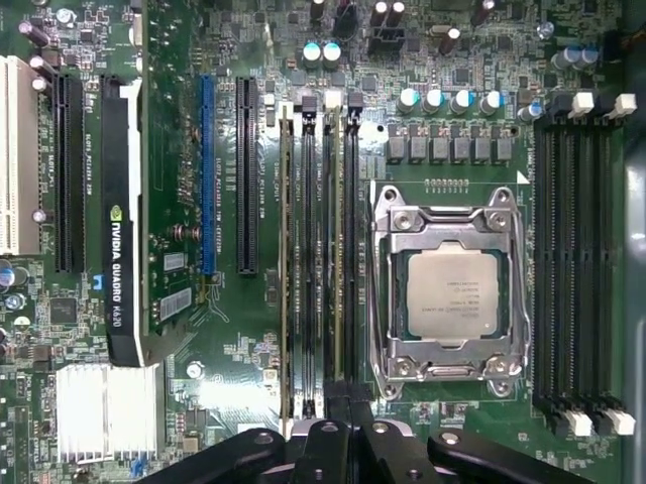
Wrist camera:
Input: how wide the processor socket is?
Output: Approx. 44 mm
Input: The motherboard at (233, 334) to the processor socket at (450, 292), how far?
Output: Approx. 104 mm
